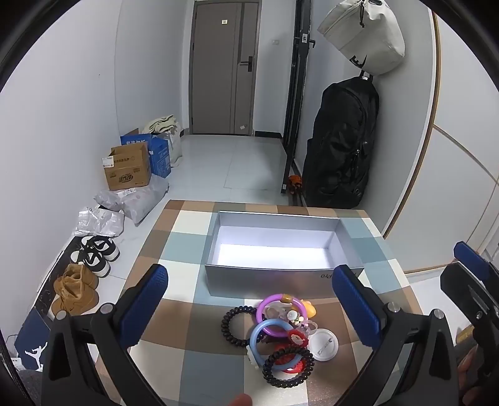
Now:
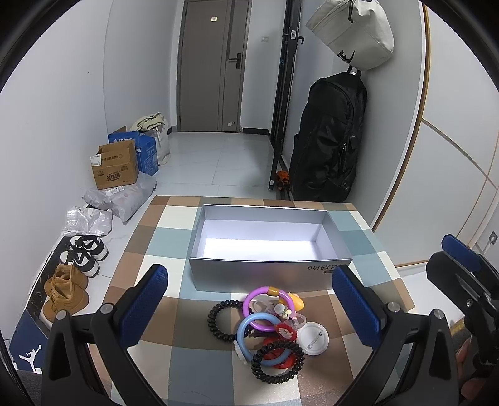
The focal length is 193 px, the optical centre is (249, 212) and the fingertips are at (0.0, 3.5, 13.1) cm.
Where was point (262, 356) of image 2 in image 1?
[273, 361]
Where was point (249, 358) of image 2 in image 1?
[260, 363]
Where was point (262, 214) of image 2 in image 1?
[276, 221]
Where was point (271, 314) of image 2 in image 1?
[283, 320]
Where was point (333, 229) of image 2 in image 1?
[345, 236]
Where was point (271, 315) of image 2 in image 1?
[284, 322]
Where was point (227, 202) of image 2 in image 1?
[241, 208]
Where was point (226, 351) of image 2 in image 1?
[239, 355]
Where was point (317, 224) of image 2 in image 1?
[330, 231]
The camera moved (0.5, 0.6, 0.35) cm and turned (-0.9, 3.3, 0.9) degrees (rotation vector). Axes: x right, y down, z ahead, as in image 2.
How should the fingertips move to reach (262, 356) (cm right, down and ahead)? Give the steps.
Same point in image 1: (273, 361)
Lens distortion: too large to triangulate
Estimated depth ≈ 14.2 cm
Right of the camera ≈ 1.2 cm
Down from the camera ≈ 13.3 cm
Offset = (right, down, depth) - fingertips = (1.2, 13.3, 14.2) - (0.0, 3.5, 13.1) = (1.2, 9.8, 1.1) cm
Between the fingers? no
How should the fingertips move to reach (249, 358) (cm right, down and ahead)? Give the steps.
Same point in image 1: (260, 363)
Lens distortion: too large to triangulate
Estimated depth ≈ 14.8 cm
Right of the camera ≈ 0.0 cm
Down from the camera ≈ 14.2 cm
Offset = (right, down, depth) - fingertips = (0.0, 14.2, 14.8) - (0.0, 3.5, 13.1) = (0.0, 10.7, 1.7) cm
Between the fingers? no
